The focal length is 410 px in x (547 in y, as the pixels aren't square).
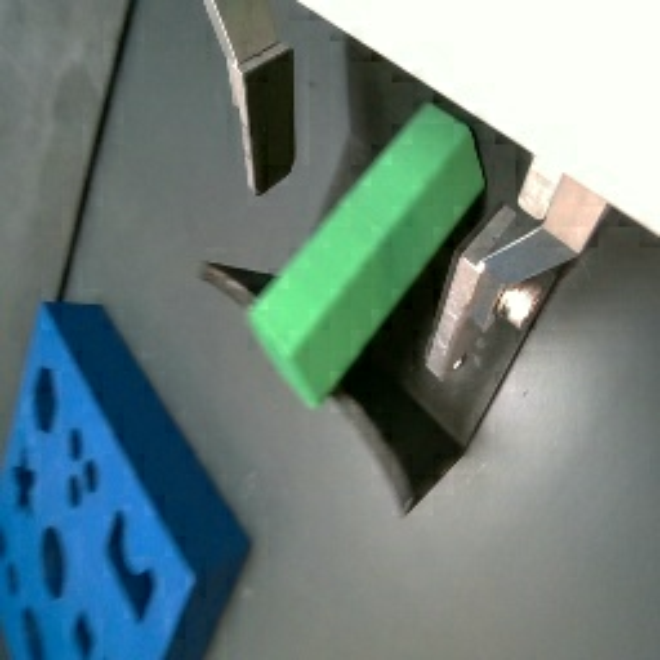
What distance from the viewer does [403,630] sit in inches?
8.39

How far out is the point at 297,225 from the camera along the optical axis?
0.824ft

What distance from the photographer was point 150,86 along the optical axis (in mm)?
332

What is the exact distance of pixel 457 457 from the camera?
7.16 inches

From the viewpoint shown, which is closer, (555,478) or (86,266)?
(555,478)

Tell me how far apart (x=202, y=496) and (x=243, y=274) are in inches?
5.39

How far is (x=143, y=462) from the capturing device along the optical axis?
0.269 metres

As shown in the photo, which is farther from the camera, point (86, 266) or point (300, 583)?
point (86, 266)

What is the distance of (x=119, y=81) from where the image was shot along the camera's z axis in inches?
14.04

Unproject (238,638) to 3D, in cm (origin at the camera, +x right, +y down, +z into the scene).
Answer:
(-5.8, 15.9, 27.7)

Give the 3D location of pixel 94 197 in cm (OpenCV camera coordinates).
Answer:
(-21.6, -9.6, 37.9)

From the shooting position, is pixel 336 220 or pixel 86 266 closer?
pixel 336 220

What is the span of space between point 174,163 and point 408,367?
0.225 meters

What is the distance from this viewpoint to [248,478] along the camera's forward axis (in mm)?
273

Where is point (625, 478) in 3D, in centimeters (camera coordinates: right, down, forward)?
(12.3, 4.4, 16.2)

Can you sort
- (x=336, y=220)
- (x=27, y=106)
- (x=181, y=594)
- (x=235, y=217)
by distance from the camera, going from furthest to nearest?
(x=27, y=106) → (x=235, y=217) → (x=181, y=594) → (x=336, y=220)

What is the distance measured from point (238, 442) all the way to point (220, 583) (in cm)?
6.8

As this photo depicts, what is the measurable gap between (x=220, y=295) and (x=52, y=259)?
22.1 centimetres

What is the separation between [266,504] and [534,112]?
23.8 cm

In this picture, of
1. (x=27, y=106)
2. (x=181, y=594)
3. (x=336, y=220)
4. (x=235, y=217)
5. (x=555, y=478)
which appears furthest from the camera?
(x=27, y=106)

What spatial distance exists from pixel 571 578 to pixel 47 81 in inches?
17.90

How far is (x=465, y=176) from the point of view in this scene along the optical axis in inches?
6.46

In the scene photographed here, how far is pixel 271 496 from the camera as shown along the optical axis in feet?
0.859
